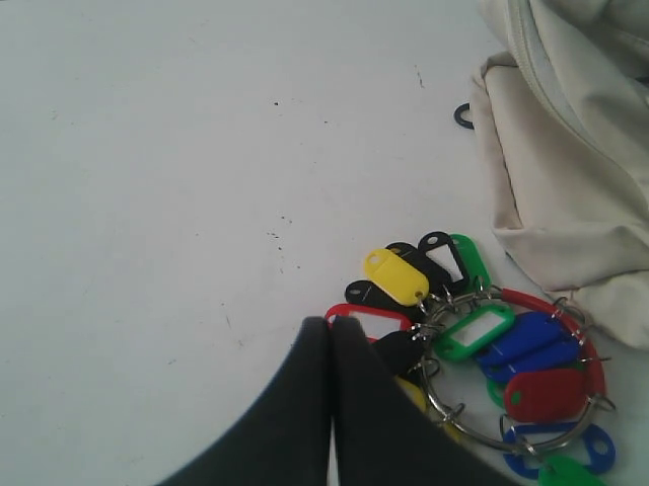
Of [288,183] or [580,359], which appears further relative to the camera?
[288,183]

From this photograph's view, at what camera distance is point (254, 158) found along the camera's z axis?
0.384 meters

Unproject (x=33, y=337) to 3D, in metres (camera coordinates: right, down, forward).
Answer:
(-0.160, 0.065, 0.279)

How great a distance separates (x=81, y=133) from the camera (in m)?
0.421

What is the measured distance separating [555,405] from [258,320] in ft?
0.498

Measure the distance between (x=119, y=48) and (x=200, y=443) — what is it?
0.435 m

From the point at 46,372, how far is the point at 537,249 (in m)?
0.267

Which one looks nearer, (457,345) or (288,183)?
(457,345)

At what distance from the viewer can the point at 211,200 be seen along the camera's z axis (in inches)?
13.84

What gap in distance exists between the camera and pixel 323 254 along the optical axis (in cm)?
31.0

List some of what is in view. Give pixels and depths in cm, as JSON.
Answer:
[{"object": "tags", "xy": [477, 344], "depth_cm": 25.0}]

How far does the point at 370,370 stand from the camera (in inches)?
3.54

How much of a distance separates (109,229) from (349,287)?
0.169m

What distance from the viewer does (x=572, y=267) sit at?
0.852 feet

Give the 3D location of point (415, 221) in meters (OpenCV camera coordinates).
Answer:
(0.060, 0.001, 0.327)

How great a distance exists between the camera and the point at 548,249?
26.6 centimetres

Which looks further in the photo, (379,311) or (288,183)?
(288,183)

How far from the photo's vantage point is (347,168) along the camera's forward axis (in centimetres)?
37.1
